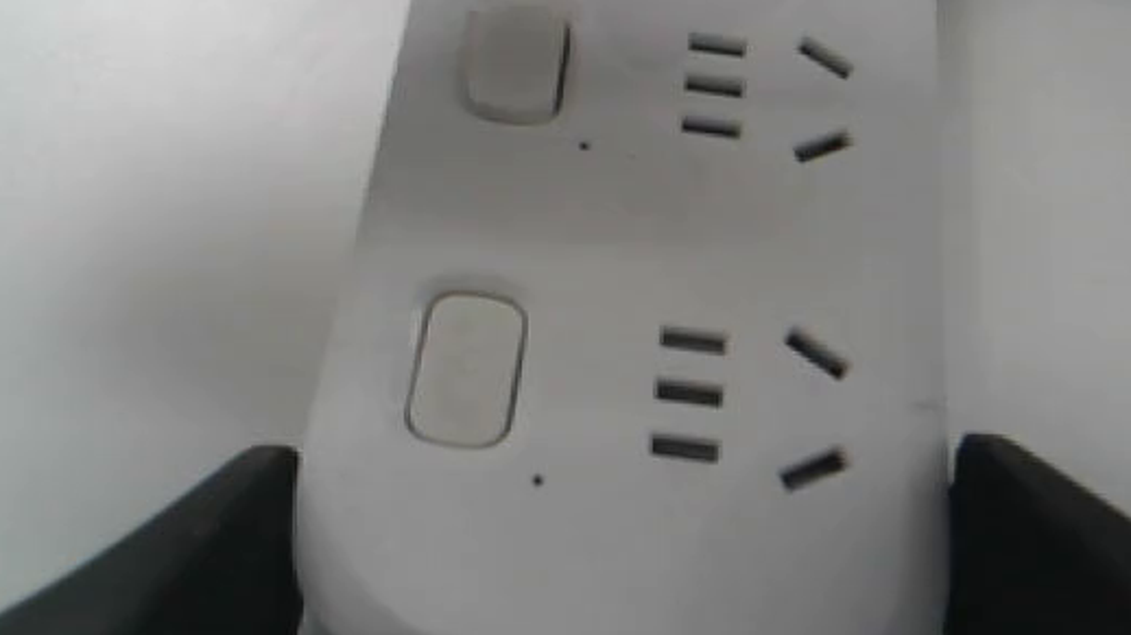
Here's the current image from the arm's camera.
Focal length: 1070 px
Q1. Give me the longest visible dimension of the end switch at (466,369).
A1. 1.7 centimeters.

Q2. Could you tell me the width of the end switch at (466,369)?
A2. 1.1 centimeters.

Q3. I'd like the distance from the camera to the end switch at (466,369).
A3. 11.6 centimeters.

